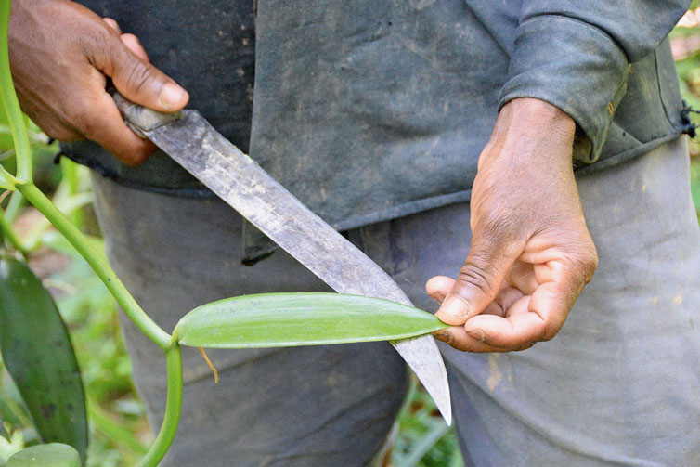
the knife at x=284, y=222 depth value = 75.5 centimetres
